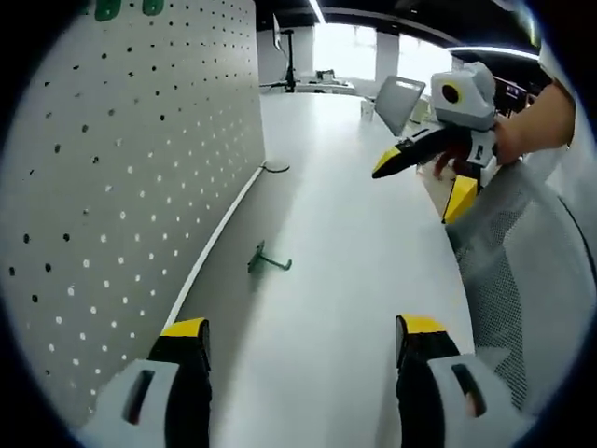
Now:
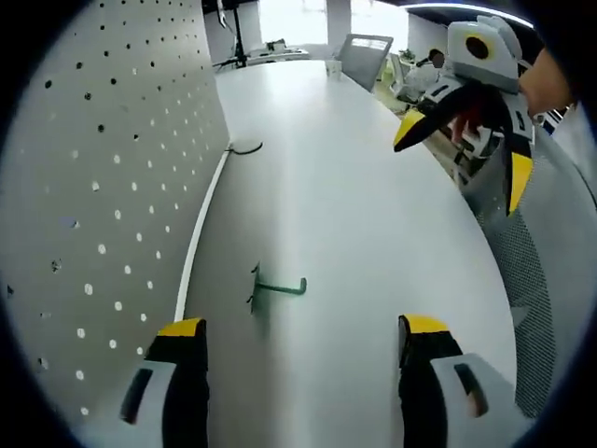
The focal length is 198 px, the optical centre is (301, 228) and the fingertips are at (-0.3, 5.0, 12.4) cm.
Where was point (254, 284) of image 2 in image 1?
[256, 255]
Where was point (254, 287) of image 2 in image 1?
[255, 256]
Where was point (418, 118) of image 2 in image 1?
[394, 153]
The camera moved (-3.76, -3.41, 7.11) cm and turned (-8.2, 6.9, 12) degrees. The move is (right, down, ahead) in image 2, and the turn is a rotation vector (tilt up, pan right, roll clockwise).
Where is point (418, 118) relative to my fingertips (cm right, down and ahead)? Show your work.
In image 1: (394, 153)
Lens distortion: too large to triangulate
Depth by eye ≈ 14.1 cm
Right of the camera ≈ 11.1 cm
Down from the camera ≈ -10.4 cm
From the fingertips = (right, down, depth) − fingertips = (11.1, -10.4, 14.1) − (-0.3, 5.0, 12.4) = (11.4, -15.4, 1.7) cm
Is that point where the fingertips would close? no
